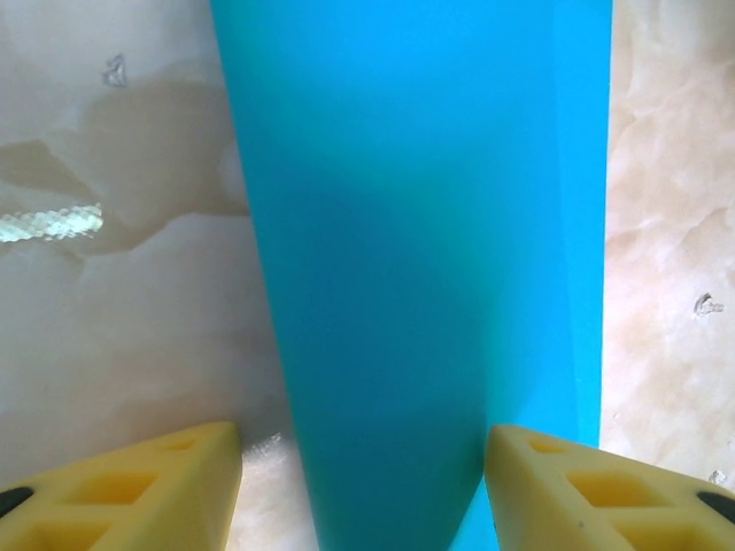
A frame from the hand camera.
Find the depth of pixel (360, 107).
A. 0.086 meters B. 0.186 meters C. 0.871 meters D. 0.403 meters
A. 0.086 meters
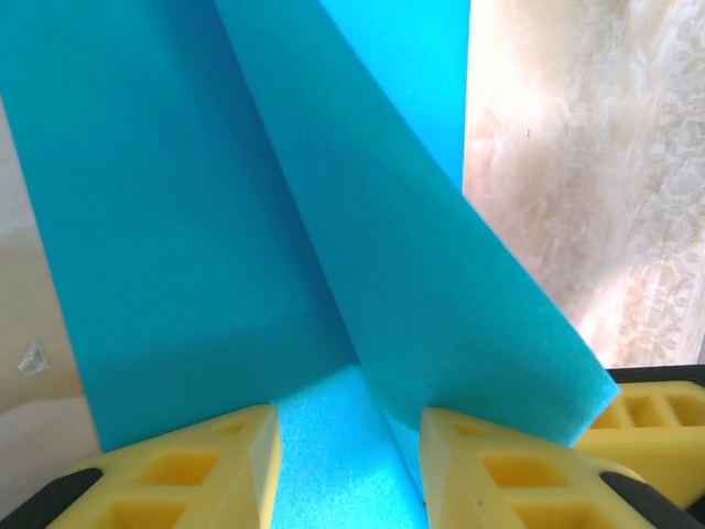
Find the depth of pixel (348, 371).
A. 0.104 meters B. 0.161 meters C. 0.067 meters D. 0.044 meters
A. 0.104 meters
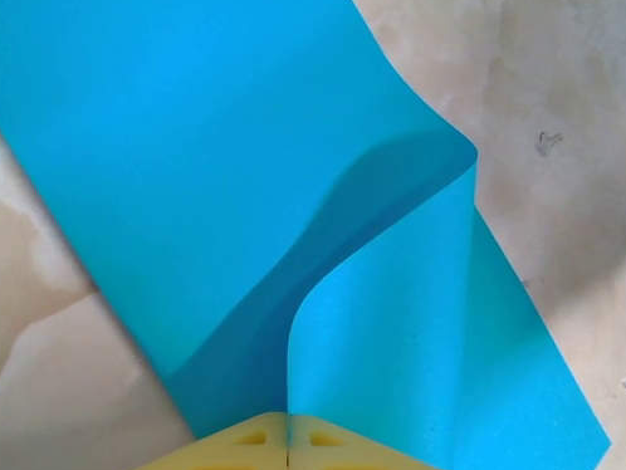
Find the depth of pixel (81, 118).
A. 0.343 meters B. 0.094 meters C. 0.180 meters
B. 0.094 meters
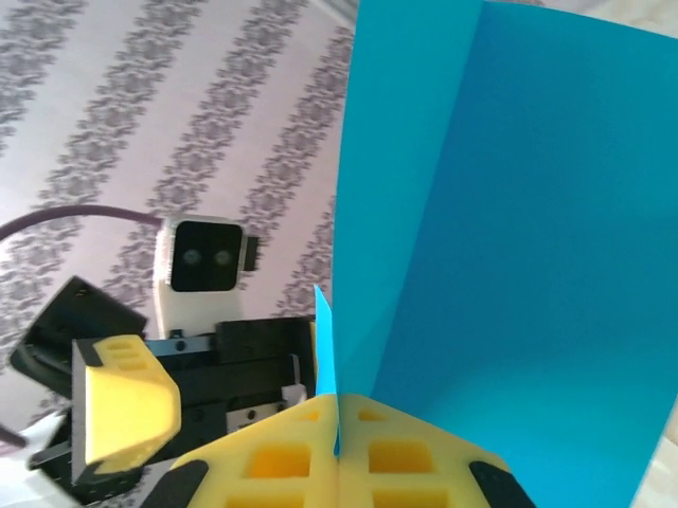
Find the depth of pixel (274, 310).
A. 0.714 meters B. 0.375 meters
A. 0.714 meters
